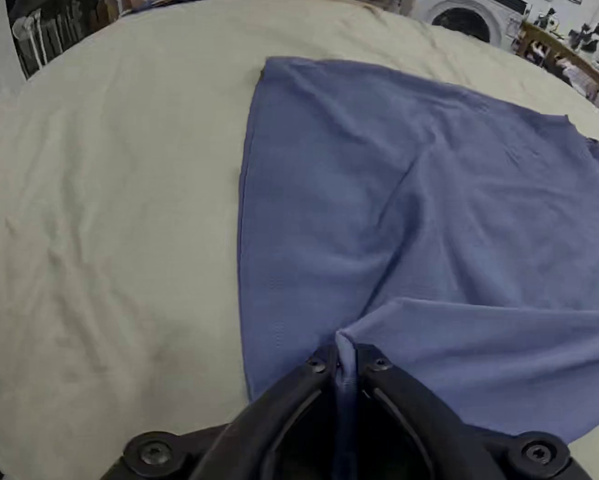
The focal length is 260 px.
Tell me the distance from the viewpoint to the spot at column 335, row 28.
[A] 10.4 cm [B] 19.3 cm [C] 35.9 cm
[C]

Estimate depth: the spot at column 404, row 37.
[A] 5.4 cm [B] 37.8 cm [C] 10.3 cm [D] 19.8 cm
[B]

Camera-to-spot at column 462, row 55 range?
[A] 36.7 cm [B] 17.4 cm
[A]

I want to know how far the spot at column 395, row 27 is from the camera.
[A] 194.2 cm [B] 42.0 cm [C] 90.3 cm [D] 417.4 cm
[B]

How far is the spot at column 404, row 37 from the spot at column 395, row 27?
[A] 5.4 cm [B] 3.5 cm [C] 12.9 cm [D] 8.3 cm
[D]

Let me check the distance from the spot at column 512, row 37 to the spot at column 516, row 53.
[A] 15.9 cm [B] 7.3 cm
[A]

